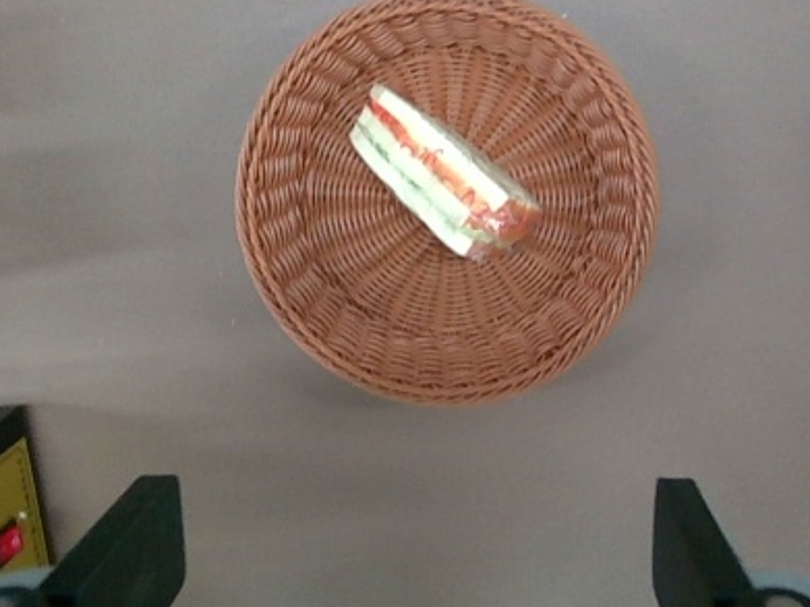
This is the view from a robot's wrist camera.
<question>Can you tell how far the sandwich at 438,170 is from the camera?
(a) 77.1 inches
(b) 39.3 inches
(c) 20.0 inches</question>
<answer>(c) 20.0 inches</answer>
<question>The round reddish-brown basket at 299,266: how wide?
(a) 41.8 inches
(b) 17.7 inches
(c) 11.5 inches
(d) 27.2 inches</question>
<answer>(c) 11.5 inches</answer>
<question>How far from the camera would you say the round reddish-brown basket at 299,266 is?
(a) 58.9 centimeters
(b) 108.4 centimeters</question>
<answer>(a) 58.9 centimeters</answer>
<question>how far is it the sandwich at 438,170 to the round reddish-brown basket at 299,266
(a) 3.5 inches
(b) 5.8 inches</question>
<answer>(b) 5.8 inches</answer>
